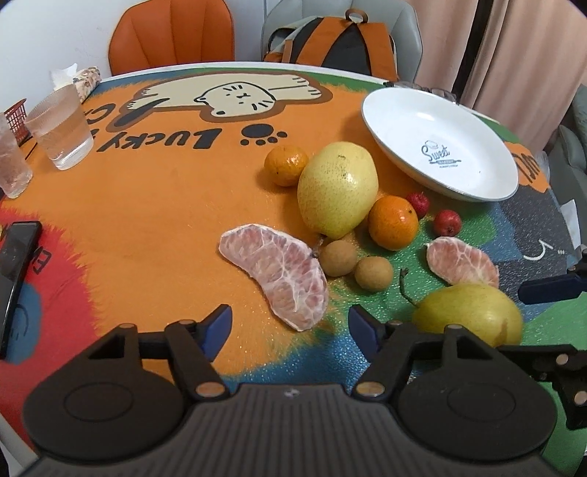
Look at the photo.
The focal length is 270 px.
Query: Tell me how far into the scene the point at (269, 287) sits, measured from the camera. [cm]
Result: Approximately 18.6 cm
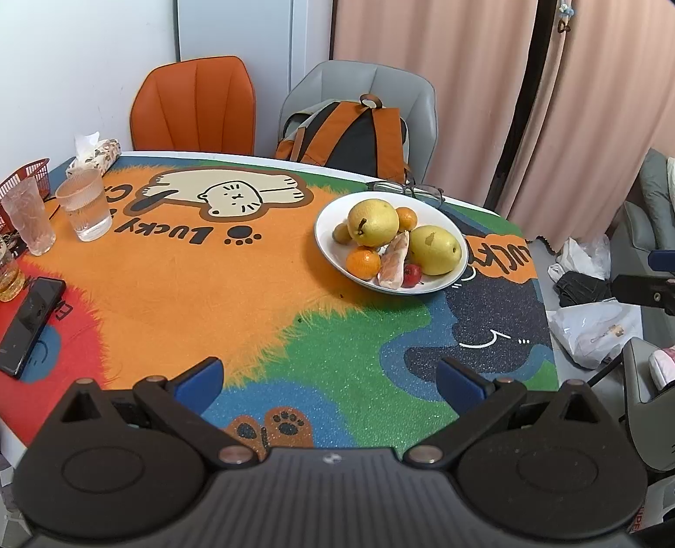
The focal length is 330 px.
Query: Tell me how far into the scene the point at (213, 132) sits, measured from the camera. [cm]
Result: Approximately 106.2 cm
